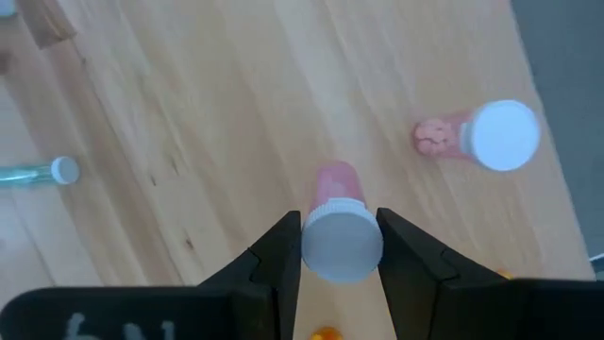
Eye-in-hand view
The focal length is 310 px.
Which side of the white cap located at (343,240), right or left as the camera sees it, would you poke so that it slides closer to the pink bottle located at (489,135)?
left

To set a sponge in the opposite half of the image from the pink bottle located at (489,135), should the robot put it in the right or left half?
left

